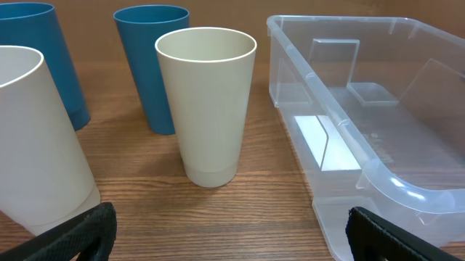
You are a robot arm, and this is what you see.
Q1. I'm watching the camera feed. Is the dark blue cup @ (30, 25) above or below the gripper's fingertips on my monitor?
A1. above

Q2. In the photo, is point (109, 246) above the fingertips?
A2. no

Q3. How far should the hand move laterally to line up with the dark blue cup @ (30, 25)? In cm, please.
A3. left: 22.6cm

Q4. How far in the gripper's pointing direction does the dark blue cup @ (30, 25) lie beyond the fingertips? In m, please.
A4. 0.213m

